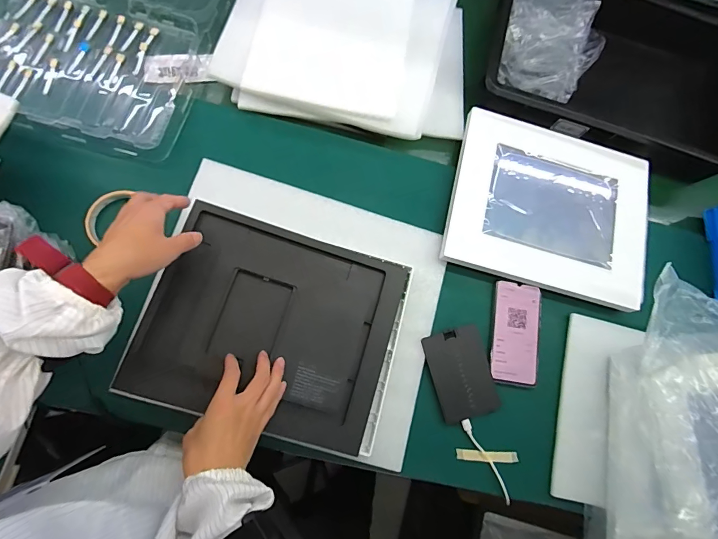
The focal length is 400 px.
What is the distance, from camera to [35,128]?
532 mm

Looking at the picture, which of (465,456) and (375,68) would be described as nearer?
(465,456)

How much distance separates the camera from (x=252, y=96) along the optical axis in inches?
22.57

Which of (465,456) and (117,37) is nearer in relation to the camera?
(465,456)

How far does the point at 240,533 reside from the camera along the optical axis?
13.33 inches

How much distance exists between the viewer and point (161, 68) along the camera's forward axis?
0.603 metres

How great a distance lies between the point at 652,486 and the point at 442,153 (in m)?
0.512

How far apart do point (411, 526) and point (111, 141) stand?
123.0 centimetres

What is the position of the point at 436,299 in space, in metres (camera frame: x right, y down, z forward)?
(0.111, 0.042, 0.562)

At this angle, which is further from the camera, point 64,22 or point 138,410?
point 64,22

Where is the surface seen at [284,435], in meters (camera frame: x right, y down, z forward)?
(-0.090, 0.201, 0.480)

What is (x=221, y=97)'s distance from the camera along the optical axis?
60.4 centimetres

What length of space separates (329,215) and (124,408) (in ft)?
1.176

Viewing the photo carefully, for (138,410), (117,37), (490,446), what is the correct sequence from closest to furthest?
(138,410)
(490,446)
(117,37)

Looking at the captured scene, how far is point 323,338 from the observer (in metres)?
0.507

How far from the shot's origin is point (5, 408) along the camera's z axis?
11.81 inches

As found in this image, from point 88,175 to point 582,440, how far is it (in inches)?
30.64

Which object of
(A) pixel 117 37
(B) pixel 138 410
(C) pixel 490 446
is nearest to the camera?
(B) pixel 138 410

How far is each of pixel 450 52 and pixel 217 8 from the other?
1.221 feet

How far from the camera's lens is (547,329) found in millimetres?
583

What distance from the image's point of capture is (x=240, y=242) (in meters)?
0.517

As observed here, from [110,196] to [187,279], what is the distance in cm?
16.7

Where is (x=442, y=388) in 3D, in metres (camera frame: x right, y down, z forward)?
(0.113, 0.162, 0.536)
